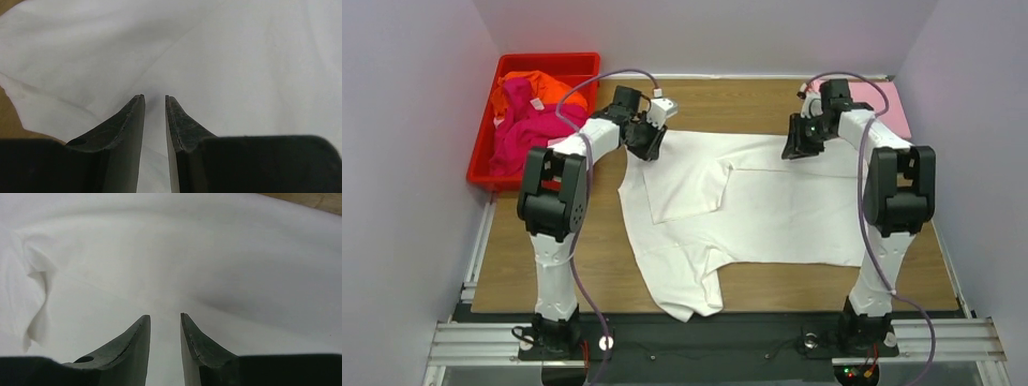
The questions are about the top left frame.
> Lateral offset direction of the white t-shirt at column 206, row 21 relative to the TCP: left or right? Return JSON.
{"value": "right"}
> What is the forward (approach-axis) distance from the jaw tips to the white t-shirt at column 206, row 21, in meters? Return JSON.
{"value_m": 0.050}
